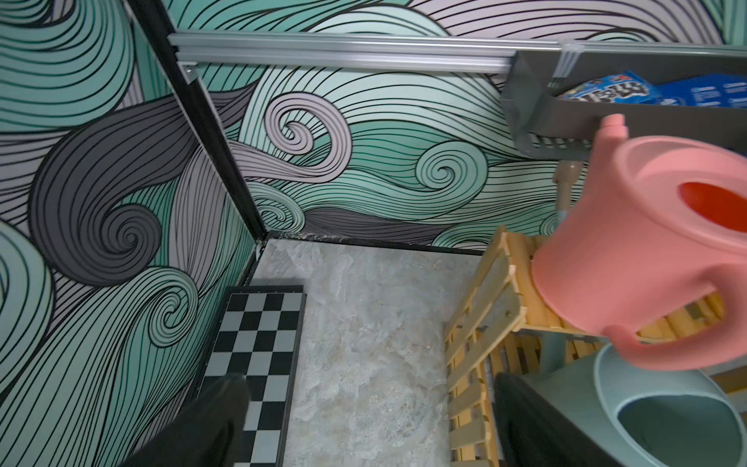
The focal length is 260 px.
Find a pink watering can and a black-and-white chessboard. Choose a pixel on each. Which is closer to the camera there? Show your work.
Pink watering can: pixel (647, 245), depth ≈ 16.1 cm
Black-and-white chessboard: pixel (255, 349), depth ≈ 45.7 cm
Compare the depths: 16.1 < 45.7
Answer: pink watering can
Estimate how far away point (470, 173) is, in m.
0.51
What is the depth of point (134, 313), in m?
0.38
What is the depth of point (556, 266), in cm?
22.5
